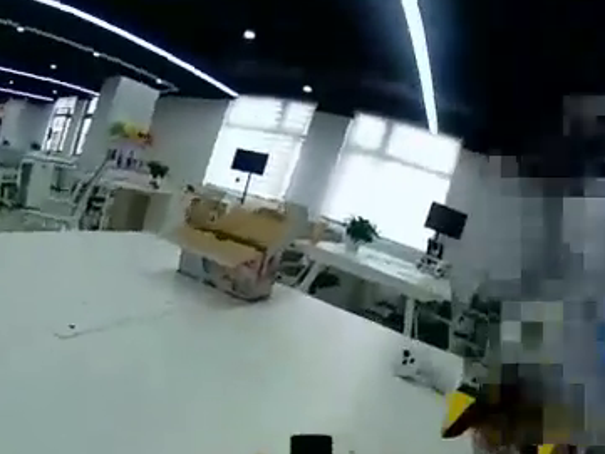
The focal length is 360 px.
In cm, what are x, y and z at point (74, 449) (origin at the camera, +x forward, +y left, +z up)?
(22.0, 20.9, -18.6)

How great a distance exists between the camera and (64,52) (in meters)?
4.23

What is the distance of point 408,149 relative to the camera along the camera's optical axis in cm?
460.1

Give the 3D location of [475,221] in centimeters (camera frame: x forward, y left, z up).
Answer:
(415.6, -219.8, 13.5)

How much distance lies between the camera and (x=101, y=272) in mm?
685

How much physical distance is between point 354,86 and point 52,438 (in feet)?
15.63

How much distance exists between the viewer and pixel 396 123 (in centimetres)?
471.4

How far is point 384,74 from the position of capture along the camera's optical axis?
383.5 centimetres

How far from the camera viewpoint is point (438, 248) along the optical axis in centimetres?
419.0

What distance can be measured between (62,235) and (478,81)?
369.0 centimetres

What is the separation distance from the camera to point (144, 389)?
354mm

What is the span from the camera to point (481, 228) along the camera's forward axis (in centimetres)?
410.6

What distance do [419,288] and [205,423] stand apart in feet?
6.37

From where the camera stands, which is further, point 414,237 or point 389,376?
point 414,237

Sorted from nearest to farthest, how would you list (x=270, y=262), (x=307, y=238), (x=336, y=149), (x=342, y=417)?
1. (x=342, y=417)
2. (x=270, y=262)
3. (x=307, y=238)
4. (x=336, y=149)

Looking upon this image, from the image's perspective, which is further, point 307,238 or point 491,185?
point 491,185

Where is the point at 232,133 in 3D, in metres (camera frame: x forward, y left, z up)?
(5.569, 1.133, 1.558)

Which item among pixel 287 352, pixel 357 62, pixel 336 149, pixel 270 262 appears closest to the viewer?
pixel 287 352

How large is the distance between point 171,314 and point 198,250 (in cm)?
18.9

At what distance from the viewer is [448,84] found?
343.4 centimetres

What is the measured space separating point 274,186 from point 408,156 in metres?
1.96

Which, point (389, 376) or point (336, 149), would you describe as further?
point (336, 149)

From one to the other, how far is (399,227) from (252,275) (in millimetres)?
3946
